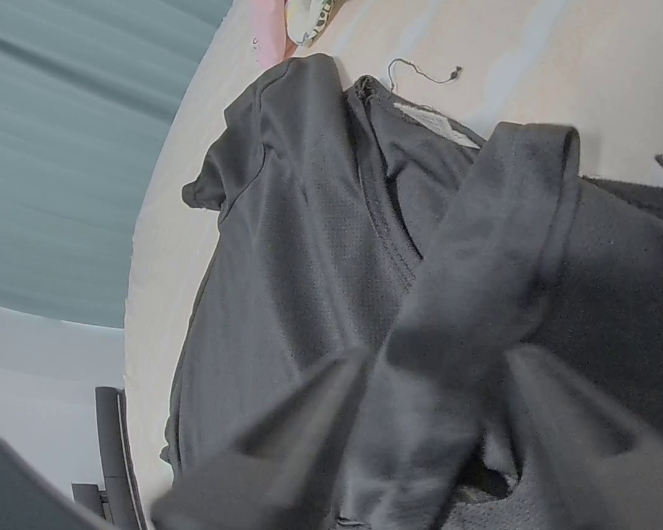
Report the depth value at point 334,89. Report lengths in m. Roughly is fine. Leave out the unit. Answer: 0.17
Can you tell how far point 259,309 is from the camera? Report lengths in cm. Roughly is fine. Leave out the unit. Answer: 23
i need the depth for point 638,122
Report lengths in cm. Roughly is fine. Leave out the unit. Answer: 6
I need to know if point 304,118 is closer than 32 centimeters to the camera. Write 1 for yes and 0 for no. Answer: 1
